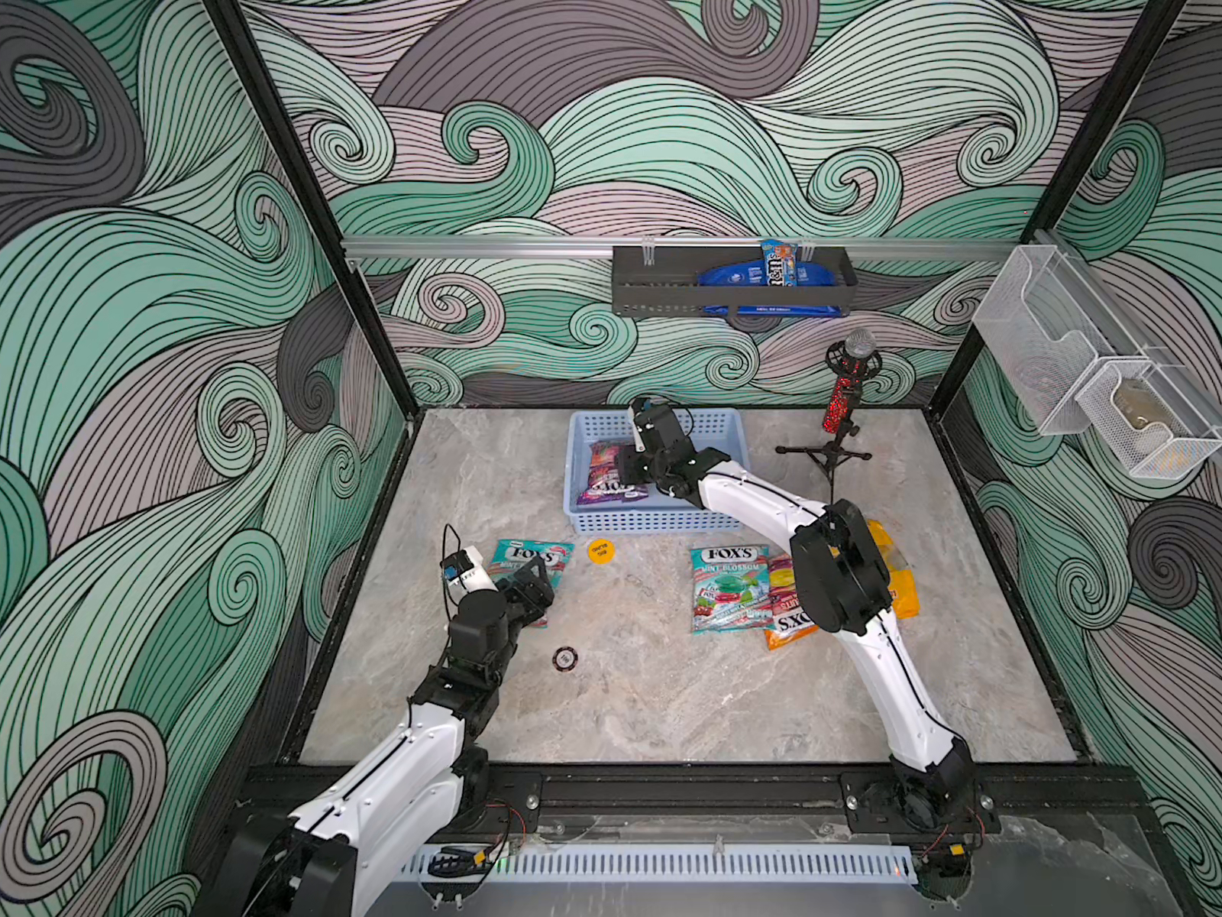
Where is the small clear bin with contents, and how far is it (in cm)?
(1132, 406), 68.9 cm
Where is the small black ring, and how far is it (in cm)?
(564, 659), 87.5 cm
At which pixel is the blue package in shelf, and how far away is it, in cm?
(744, 273), 94.4 cm
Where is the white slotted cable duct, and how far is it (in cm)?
(423, 865), 70.7 cm
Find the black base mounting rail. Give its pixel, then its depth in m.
(1084, 809), 0.748 m
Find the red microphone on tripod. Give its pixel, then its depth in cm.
(851, 361), 97.7 cm
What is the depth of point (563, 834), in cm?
72.8
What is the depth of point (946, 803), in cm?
64.0
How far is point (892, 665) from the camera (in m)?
0.632
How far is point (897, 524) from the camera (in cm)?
104.2
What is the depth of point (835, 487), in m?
1.079
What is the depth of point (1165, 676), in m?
0.734
